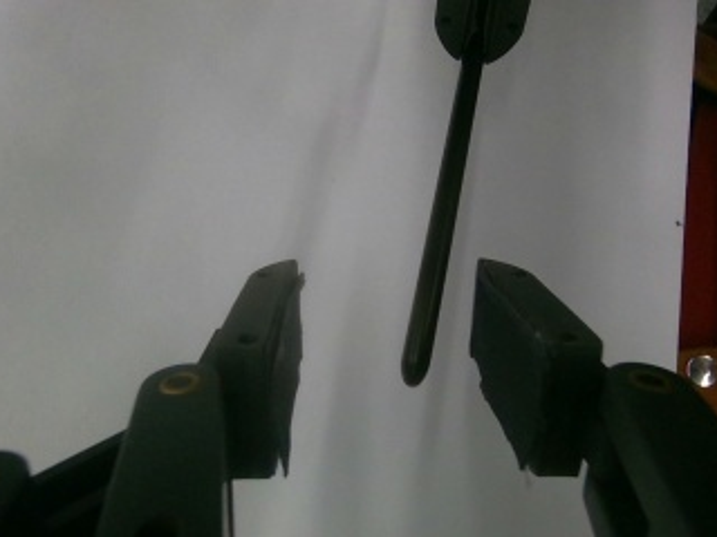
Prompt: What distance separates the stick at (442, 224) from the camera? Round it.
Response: 4 in.

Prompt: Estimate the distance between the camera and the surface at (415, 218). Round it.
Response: 7 in.

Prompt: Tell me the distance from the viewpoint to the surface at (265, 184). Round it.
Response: 7 in.

